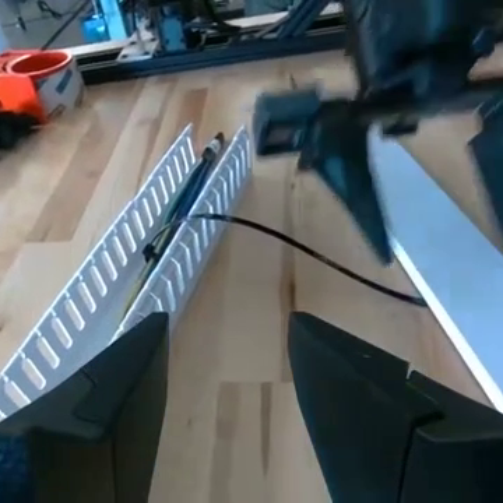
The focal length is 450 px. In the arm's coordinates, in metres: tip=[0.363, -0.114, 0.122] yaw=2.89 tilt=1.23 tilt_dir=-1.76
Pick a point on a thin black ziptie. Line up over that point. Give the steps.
Thin black ziptie: at (323, 259)
Where the gripper would land: below the picture
Offset right in the picture ≈ 0.061 m
Offset up in the picture ≈ 0.155 m
Picture right, in the arm's axes = (cos(yaw), sin(yaw)) = (cos(2.89), sin(2.89)) = (-0.969, 0.249)
Picture up, in the arm's axes = (-sin(yaw), cos(yaw)) = (-0.249, -0.969)
Move = offset right × picture right + offset up × picture up = 0.061 × (-0.969, 0.249) + 0.155 × (-0.249, -0.969) = (-0.098, -0.135) m
Goal = tip + move = (0.363, -0.114) + (-0.098, -0.135) = (0.265, -0.249) m
Distance to move = √((-0.098)² + (-0.135)²) = 0.167 m
Lined up before moving (within 0.02 m)? 0.167 ≥ 0.02, so no
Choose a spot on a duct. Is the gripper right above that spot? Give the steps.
Duct: at (112, 266)
Where the gripper would land: below the picture
Offset right in the picture ≈ -0.076 m
Offset up in the picture ≈ 0.152 m
Picture right, in the arm's axes = (cos(yaw), sin(yaw)) = (cos(2.89), sin(2.89)) = (-0.969, 0.249)
Picture up, in the arm's axes = (-sin(yaw), cos(yaw)) = (-0.249, -0.969)
Move = offset right × picture right + offset up × picture up = -0.076 × (-0.969, 0.249) + 0.152 × (-0.249, -0.969) = (0.036, -0.166) m
Goal = tip + move = (0.363, -0.114) + (0.036, -0.166) = (0.399, -0.280) m
Distance to move = √(0.036² + (-0.166)²) = 0.170 m
Lined up (within 0.02 m)? 0.170 ≥ 0.02, so no
